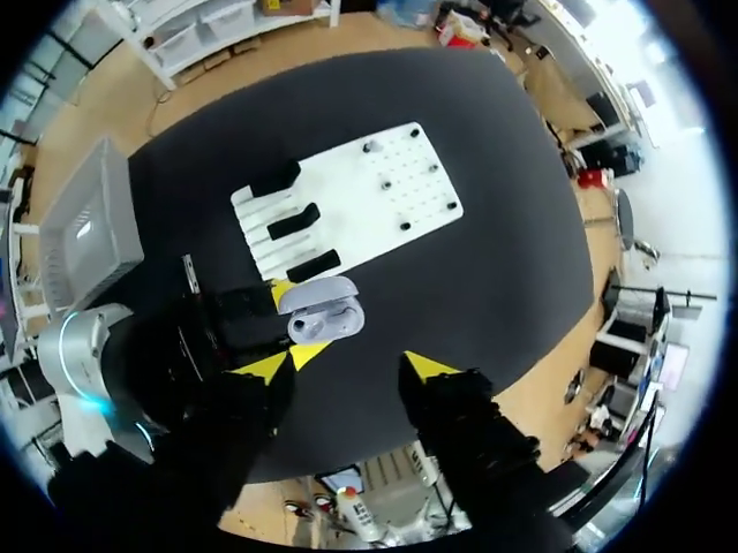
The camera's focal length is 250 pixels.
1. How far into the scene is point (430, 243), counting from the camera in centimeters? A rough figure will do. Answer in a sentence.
Its depth is about 33 cm.
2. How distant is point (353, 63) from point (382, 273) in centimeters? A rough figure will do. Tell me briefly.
Around 36 cm.
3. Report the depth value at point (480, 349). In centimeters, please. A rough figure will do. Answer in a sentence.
It's about 35 cm away.
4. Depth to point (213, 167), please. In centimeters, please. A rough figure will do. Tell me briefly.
Roughly 29 cm from the viewpoint.
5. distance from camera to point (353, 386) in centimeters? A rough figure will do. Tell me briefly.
About 33 cm from the camera.
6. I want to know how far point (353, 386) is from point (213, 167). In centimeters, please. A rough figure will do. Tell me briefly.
Looks like 38 cm.
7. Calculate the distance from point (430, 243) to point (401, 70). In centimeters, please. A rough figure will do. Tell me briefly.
31 cm or so.
